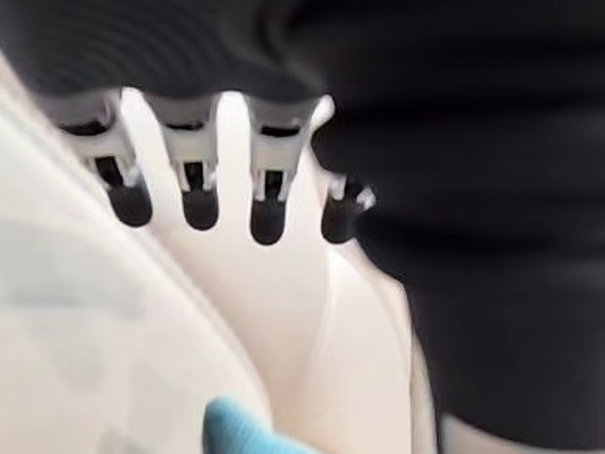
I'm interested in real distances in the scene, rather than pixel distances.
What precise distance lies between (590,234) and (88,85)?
68mm

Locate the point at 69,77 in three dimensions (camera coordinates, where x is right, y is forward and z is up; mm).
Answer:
(-35, 71, 22)

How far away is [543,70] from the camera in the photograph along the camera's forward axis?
42 mm

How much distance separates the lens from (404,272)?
51 millimetres

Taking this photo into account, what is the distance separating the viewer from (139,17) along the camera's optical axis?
5.7cm

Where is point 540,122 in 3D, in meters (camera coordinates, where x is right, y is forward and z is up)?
(0.020, 0.045, 0.009)

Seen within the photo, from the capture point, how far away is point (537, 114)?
4.5 cm

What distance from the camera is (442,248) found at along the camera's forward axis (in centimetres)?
5.1

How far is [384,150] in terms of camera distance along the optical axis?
0.055 meters

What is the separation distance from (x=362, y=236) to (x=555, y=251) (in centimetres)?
1.9

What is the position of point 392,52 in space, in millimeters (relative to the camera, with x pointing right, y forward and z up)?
(8, 49, 16)

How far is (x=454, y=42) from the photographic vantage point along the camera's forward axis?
45mm

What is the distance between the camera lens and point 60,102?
0.078m

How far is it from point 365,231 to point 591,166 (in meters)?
0.022

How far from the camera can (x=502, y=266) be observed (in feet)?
0.162

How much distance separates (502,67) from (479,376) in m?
0.029

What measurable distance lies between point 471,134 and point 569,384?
0.027m
